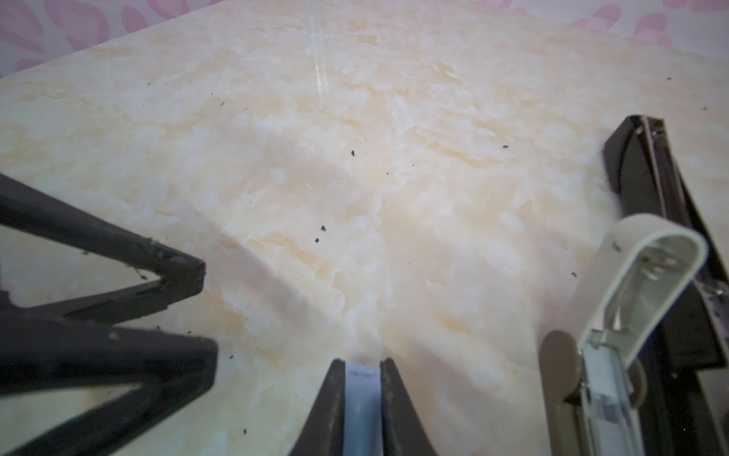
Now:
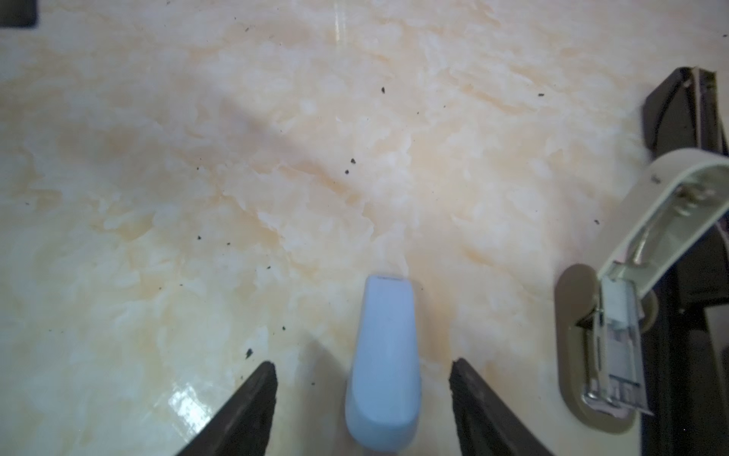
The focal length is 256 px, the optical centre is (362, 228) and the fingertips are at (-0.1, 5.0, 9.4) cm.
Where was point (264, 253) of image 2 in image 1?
[226, 340]
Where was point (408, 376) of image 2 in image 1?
out of view
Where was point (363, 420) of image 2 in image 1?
out of view
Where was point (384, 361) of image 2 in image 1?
out of view
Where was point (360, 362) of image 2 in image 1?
out of view
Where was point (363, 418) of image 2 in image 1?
out of view
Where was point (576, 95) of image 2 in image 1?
[539, 144]
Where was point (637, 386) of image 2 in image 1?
out of view
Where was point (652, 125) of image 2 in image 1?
[615, 170]
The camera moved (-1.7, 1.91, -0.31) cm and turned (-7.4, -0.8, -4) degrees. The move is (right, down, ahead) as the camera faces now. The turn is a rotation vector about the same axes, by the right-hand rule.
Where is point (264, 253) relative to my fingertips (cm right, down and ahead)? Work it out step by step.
Match in image 1: (226, 340)
Lens distortion: small, but non-square pixels can throw off triangulation
Estimated depth ≈ 14.4 cm
Right of the camera = (x - centre x) × depth / focal length = (264 - 362) × 14.4 / 256 = -5.5 cm
Down from the camera = (y - centre y) × depth / focal length = (253 - 228) × 14.4 / 256 = 1.4 cm
Offset = (right, down, depth) - fingertips = (-5.5, 1.4, 14.4) - (-0.1, 5.0, 9.4) = (-5.4, -3.6, 5.0) cm
Is that point where the fingertips would close? no
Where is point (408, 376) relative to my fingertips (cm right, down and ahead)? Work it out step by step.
Match in image 1: out of view, so can't triangulate
Estimated depth ≈ 8.8 cm
Right of the camera ≈ 1.6 cm
Down from the camera ≈ 4.8 cm
Offset = (right, down, depth) - fingertips = (1.6, 4.8, 8.8) - (-0.1, 5.0, 9.4) = (1.7, -0.2, -0.6) cm
Is that point where the fingertips would close? yes
